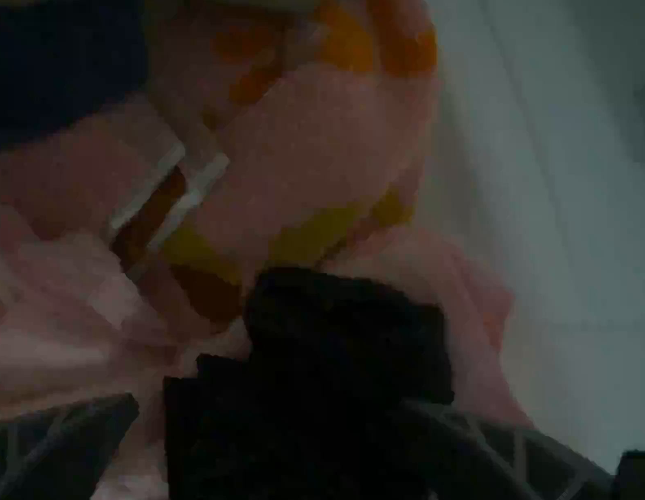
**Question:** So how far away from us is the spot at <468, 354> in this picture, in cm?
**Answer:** 11.7 centimeters

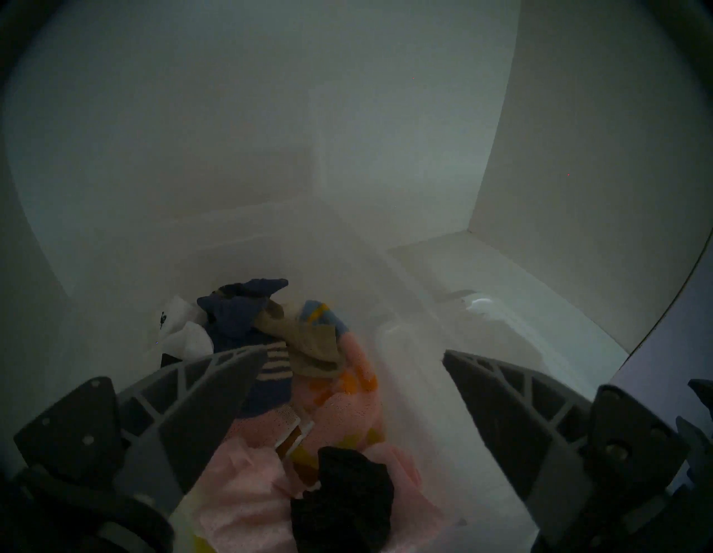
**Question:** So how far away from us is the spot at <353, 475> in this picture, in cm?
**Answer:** 21.7 centimeters

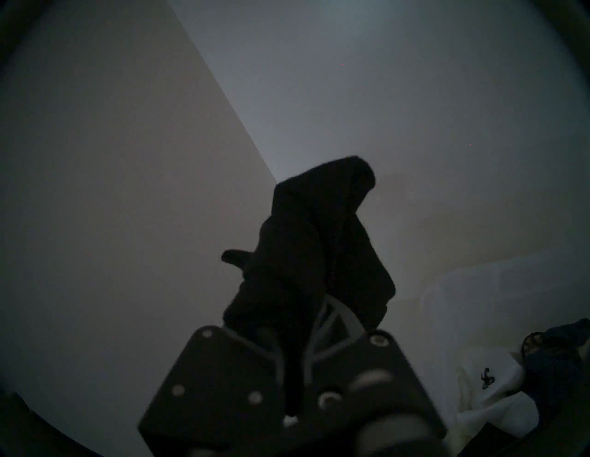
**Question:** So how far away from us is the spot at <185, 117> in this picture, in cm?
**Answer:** 23.7 centimeters

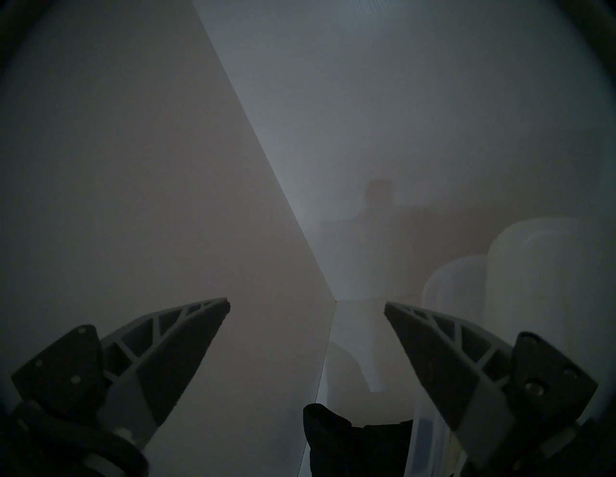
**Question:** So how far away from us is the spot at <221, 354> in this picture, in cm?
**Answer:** 20.8 centimeters

